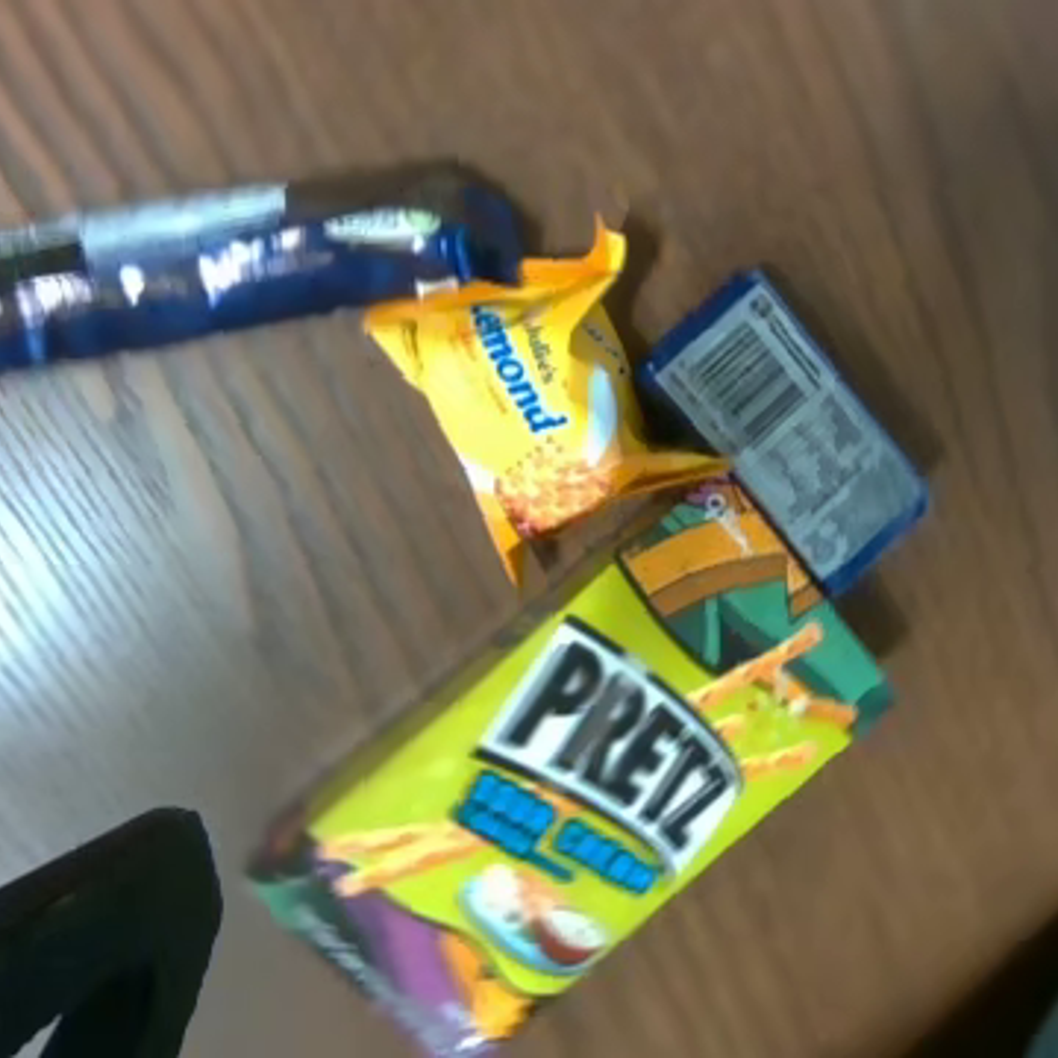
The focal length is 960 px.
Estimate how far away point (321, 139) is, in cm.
22.5
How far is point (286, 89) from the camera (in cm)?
22.2
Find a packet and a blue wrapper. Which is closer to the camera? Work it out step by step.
Packet: at (677, 686), depth ~ 23.5 cm
Blue wrapper: at (160, 274), depth ~ 20.0 cm
Compare the depths: 20.0 < 23.5
Closer to the camera: blue wrapper
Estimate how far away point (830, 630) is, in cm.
24.7
